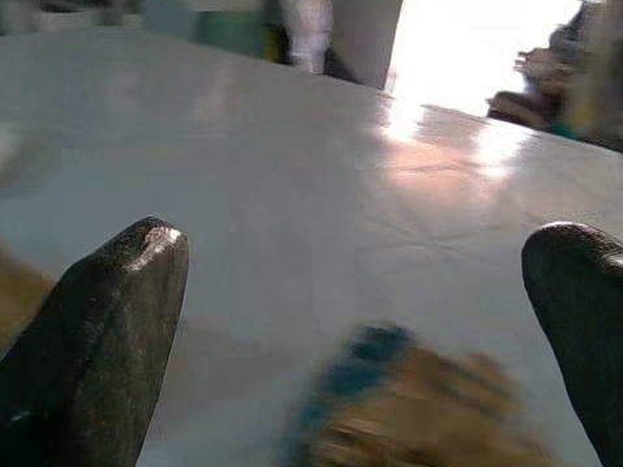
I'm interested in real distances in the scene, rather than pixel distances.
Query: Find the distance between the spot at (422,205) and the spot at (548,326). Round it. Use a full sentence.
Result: The spot at (548,326) lies at a distance from the spot at (422,205) of about 32cm.
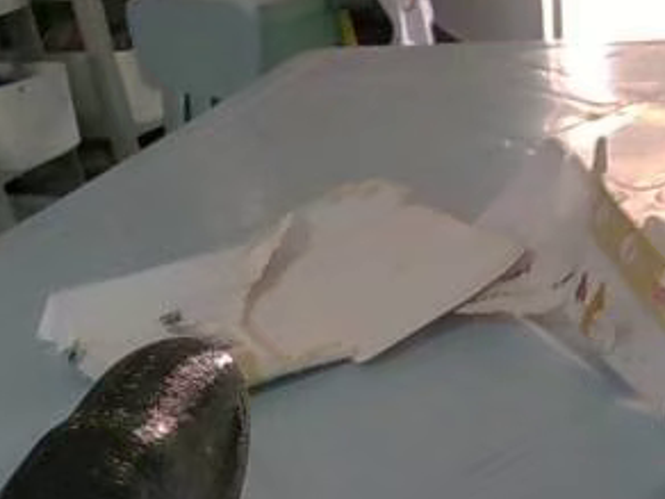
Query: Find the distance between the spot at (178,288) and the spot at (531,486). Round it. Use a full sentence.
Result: The spot at (531,486) lies at a distance from the spot at (178,288) of about 18cm.
